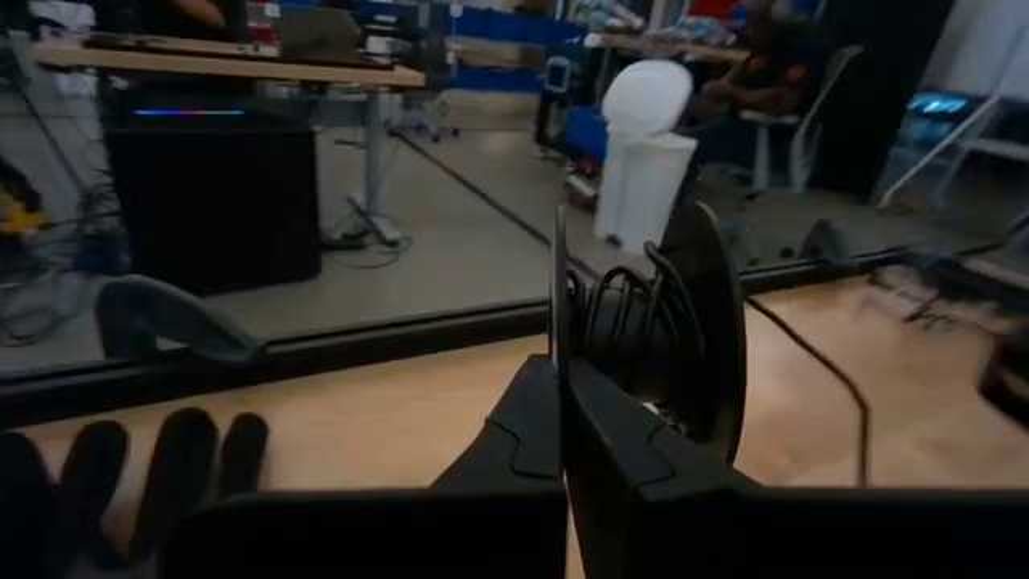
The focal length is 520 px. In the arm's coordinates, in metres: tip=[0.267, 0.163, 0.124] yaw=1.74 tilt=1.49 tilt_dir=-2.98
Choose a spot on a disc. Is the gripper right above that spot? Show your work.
Disc: pixel (708, 324)
Where the gripper would land: below the image
Error right in the image ≈ 0.037 m
Error up in the image ≈ 0.026 m
Image right, in the arm's axes = (cos(yaw), sin(yaw)) = (cos(1.74), sin(1.74)) = (-0.168, 0.986)
Image up, in the arm's axes = (-sin(yaw), cos(yaw)) = (-0.986, -0.168)
Move = error right * image right + error up * image up = 0.037 * (-0.168, 0.986) + 0.026 * (-0.986, -0.168) = (-0.032, 0.032) m
Target = tip + move = (0.267, 0.163) + (-0.032, 0.032) = (0.235, 0.195) m
Distance to move = sqrt((-0.032)^2 + 0.032^2) = 0.045 m
Lined up (within 0.02 m)? 0.045 >= 0.02, so no
